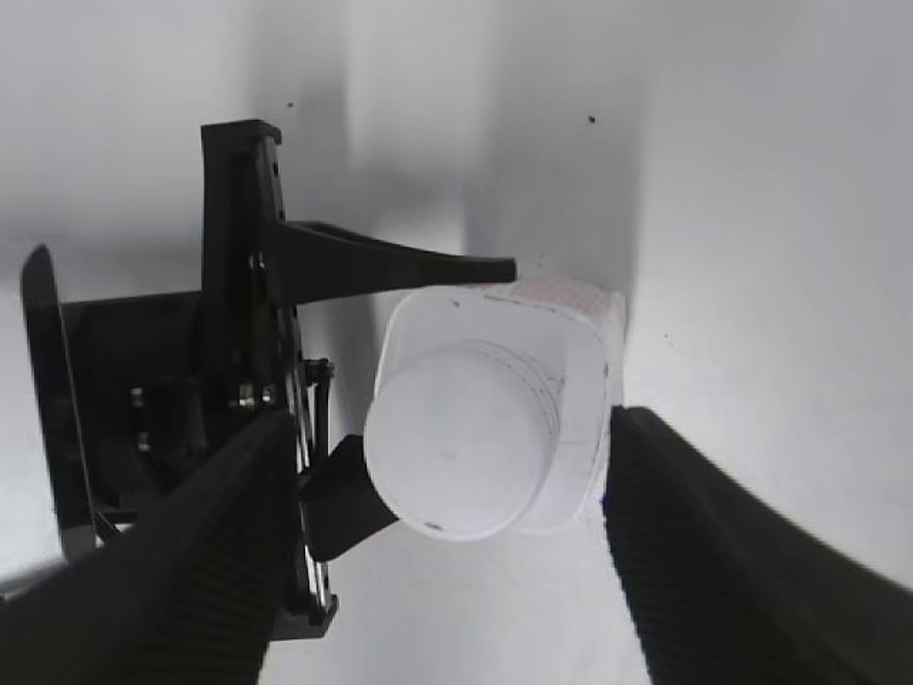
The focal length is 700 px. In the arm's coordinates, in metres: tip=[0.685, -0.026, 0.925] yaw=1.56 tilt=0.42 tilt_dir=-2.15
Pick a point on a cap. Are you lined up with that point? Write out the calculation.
Cap: at (460, 447)
Going straight down, the gripper lands at: (486, 424)
Gap right in the image ≈ -0.006 m
Gap up in the image ≈ -0.005 m
Image right, in the arm's axes = (cos(yaw), sin(yaw)) = (cos(1.56), sin(1.56)) = (0.011, 1.000)
Image up, in the arm's axes = (-sin(yaw), cos(yaw)) = (-1.000, 0.011)
Move = gap right × image right + gap up × image up = -0.006 × (0.011, 1.000) + (-0.005) × (-1.000, 0.011) = (0.005, -0.006) m
Goal = tip + move = (0.685, -0.026) + (0.005, -0.006) = (0.690, -0.032) m
Distance to move = √(0.005² + (-0.006)²) = 0.008 m
Lined up (within 0.02 m)? 0.008 < 0.02, so yes
